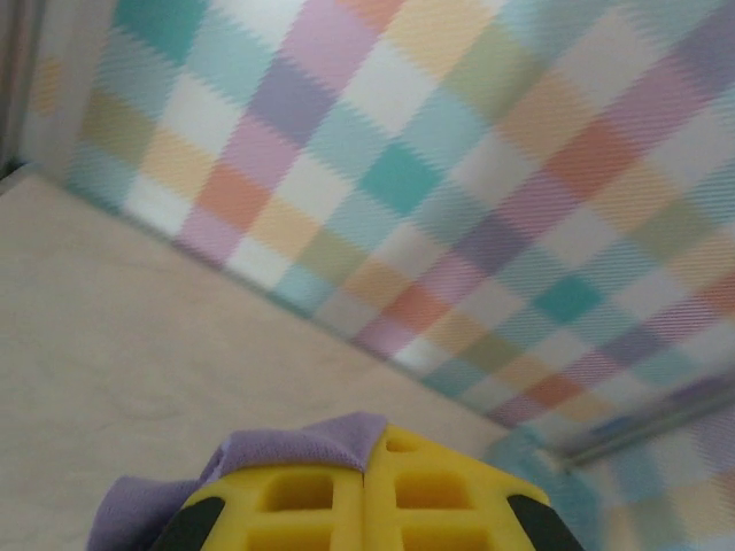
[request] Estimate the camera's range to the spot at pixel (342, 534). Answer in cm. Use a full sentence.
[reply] The range from the camera to the spot at pixel (342, 534) is 5.5 centimetres.
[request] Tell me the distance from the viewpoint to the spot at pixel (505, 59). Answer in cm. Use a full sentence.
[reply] The z-distance from the camera to the spot at pixel (505, 59) is 50.8 centimetres.
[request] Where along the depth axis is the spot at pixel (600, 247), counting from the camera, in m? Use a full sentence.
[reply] In this image, the depth of the spot at pixel (600, 247) is roughly 0.659 metres.
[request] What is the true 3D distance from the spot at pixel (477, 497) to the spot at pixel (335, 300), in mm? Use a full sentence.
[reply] The 3D distance between the spot at pixel (477, 497) and the spot at pixel (335, 300) comes to 715 millimetres.
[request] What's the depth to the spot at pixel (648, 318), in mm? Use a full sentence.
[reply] From where the picture was taken, the spot at pixel (648, 318) is about 740 millimetres away.
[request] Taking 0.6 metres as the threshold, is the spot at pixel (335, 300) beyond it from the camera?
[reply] Yep.
